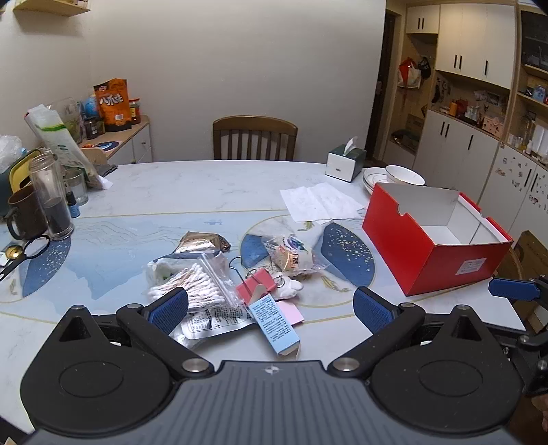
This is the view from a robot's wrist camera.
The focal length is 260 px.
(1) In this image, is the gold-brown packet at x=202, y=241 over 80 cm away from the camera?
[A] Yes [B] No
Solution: B
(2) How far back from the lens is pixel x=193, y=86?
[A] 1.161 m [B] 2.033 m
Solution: A
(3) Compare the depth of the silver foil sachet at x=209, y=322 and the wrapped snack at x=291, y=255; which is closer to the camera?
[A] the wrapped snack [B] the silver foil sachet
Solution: B
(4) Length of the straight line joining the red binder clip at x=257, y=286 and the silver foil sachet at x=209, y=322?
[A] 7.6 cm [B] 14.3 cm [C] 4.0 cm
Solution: A
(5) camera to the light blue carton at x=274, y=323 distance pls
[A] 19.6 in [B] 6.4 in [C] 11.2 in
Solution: C
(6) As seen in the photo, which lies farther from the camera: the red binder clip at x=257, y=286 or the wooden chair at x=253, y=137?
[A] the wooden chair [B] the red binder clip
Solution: A
